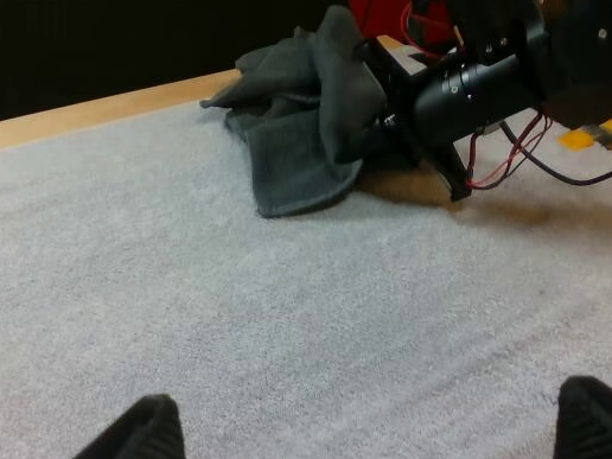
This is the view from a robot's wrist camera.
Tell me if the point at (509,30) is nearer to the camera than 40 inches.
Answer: yes
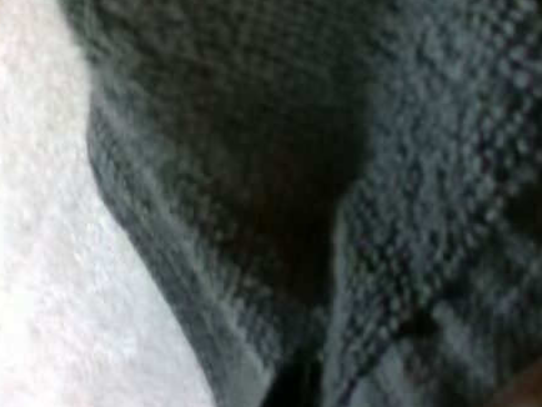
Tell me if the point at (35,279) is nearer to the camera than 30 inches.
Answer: yes
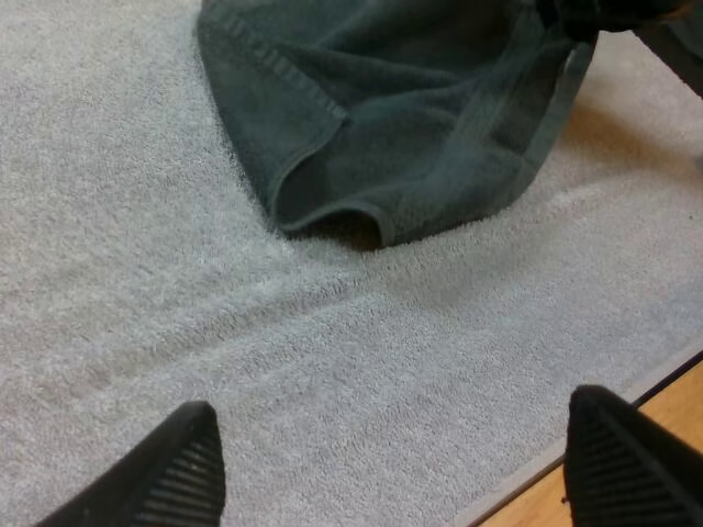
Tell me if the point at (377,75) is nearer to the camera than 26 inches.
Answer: yes
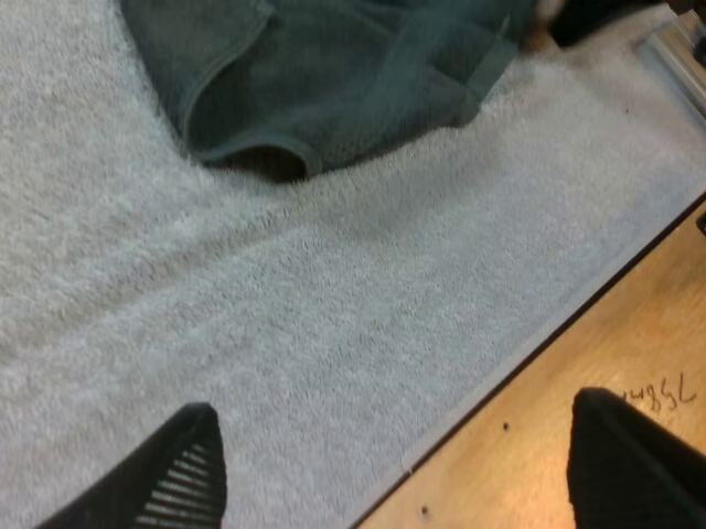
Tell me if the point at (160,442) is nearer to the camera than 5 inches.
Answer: yes
